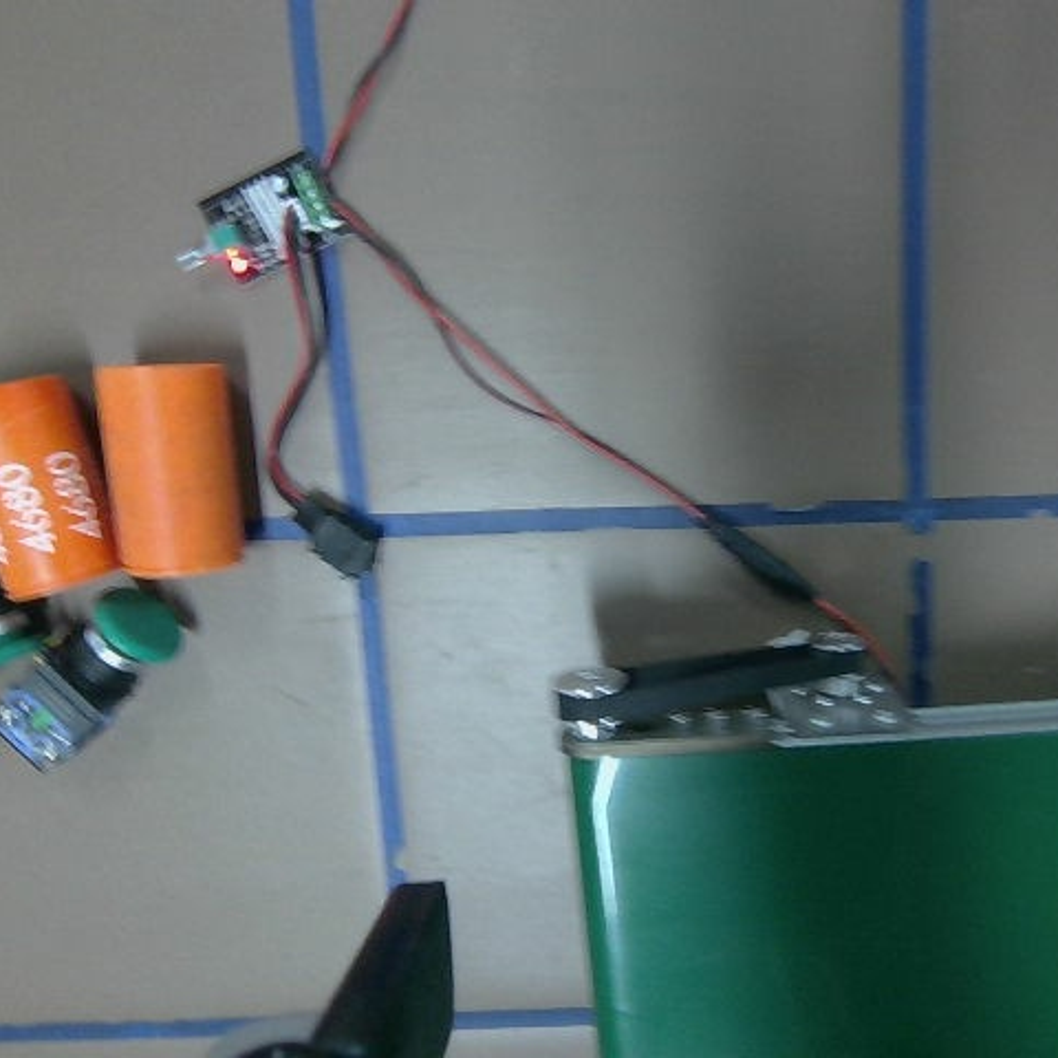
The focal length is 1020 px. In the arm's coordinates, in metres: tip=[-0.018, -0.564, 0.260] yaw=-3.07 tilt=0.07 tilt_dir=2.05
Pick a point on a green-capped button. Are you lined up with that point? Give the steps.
Green-capped button: at (131, 618)
Where the gripper would land: (688, 550)
Gap right in the image ≈ -0.232 m
Gap up in the image ≈ -0.020 m
Image right, in the arm's axes = (cos(yaw), sin(yaw)) = (cos(-3.07), sin(-3.07)) = (-0.997, -0.072)
Image up, in the arm's axes = (-sin(yaw), cos(yaw)) = (0.072, -0.997)
Move = gap right · image right + gap up · image up = -0.232 · (-0.997, -0.072) + (-0.020) · (0.072, -0.997) = (0.230, 0.037) m
Goal = tip + move = (-0.018, -0.564) + (0.230, 0.037) = (0.212, -0.527) m
Length of the move = √(0.230² + 0.037²) = 0.233 m
Lined up (within 0.02 m)? 0.233 ≥ 0.02, so no
